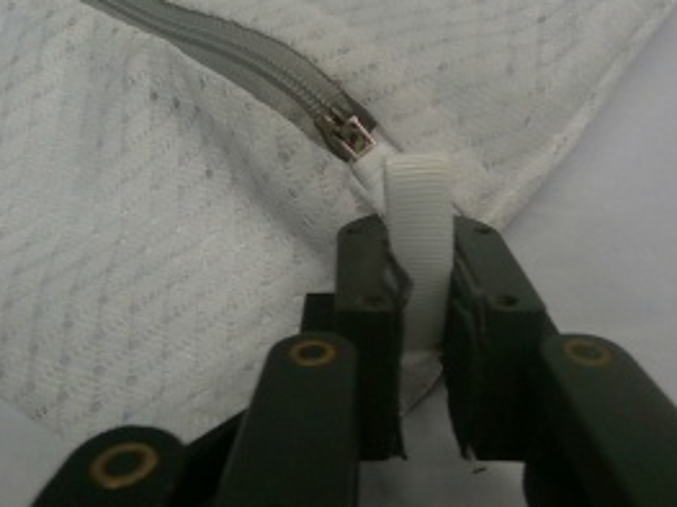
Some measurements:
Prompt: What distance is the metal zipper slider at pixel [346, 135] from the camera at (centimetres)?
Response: Looking through the camera, the metal zipper slider at pixel [346, 135] is about 10.5 centimetres away.

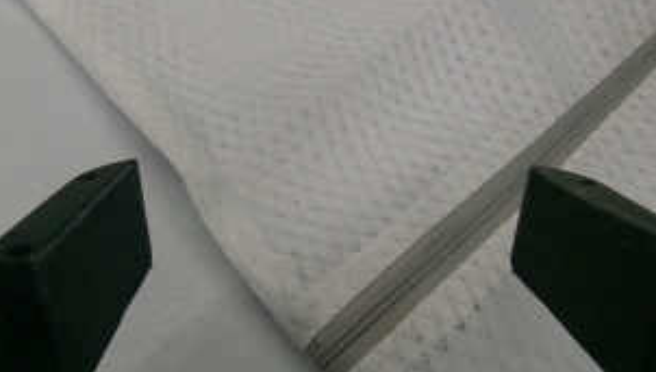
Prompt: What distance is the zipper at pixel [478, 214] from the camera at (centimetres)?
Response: Looking through the camera, the zipper at pixel [478, 214] is about 15.3 centimetres away.

